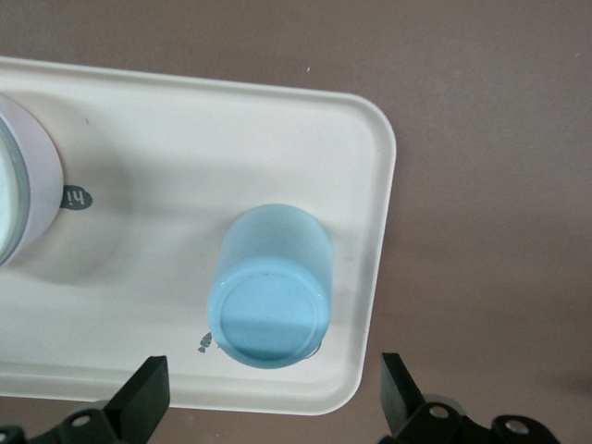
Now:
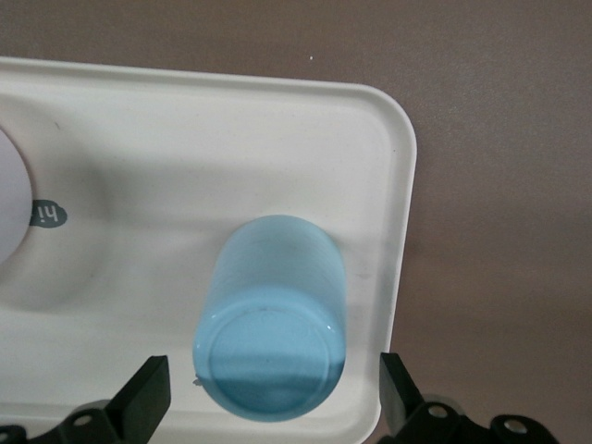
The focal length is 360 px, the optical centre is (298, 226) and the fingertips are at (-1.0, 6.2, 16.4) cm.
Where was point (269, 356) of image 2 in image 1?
[269, 313]
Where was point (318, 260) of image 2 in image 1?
[310, 240]
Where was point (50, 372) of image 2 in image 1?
[71, 338]
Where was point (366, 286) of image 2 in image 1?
[351, 267]
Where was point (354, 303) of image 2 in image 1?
[340, 282]
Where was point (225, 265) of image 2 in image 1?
[232, 243]
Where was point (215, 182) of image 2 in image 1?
[222, 174]
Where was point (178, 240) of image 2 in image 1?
[189, 224]
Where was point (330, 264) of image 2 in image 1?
[320, 244]
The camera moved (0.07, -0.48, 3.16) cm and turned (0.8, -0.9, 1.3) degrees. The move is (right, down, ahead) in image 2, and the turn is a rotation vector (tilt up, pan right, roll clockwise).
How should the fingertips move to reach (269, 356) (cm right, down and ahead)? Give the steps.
Same point in image 1: (269, 313)
Lens distortion: small
With the camera's turn undone = (269, 313) rotated by (-0.8, 0.9, -1.3) degrees = (277, 319)
Shift in y = 319 - 356 = -37 px
Pixels from centre = 319 - 226 = 93 px
Depth = (focal length · move down - pixels from centre · move ahead) / shift = (360 · (-0.48) - 93 · 3.16) / (-37) = (-172.8 - 293.88) / (-37) = -466.68 / (-37) = 12.6 cm
Right of the camera = (x - centre x) · depth / focal length = (269 - 298) · 12.6 / 360 = -1.0 cm
Down from the camera = (y - centre y) · depth / focal length = (356 - 226) · 12.6 / 360 = 4.5 cm
Offset = (right, down, depth) - fingertips = (-1.0, 4.5, 12.6) - (-1.0, 6.2, 16.4) = (0.0, -1.7, -3.8) cm
Would the fingertips close on that exact spot? no
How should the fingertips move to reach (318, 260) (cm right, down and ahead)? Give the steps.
Same point in image 1: (310, 240)
Lens distortion: small
With the camera's turn undone = (310, 240) rotated by (-0.8, 0.9, -1.3) degrees = (316, 245)
Shift in y = 245 - 260 = -15 px
Pixels from centre = 245 - 226 = 19 px
Depth = (focal length · move down - pixels from centre · move ahead) / shift = (360 · (-0.48) - 19 · 3.16) / (-15) = (-172.8 - 60.04) / (-15) = -232.84 / (-15) = 15.5 cm
Right of the camera = (x - centre x) · depth / focal length = (318 - 298) · 15.5 / 360 = 0.9 cm
Down from the camera = (y - centre y) · depth / focal length = (260 - 226) · 15.5 / 360 = 1.5 cm
Offset = (right, down, depth) - fingertips = (0.9, 1.5, 15.5) - (-1.0, 6.2, 16.4) = (1.9, -4.7, -0.9) cm
Would the fingertips close on that exact spot? no
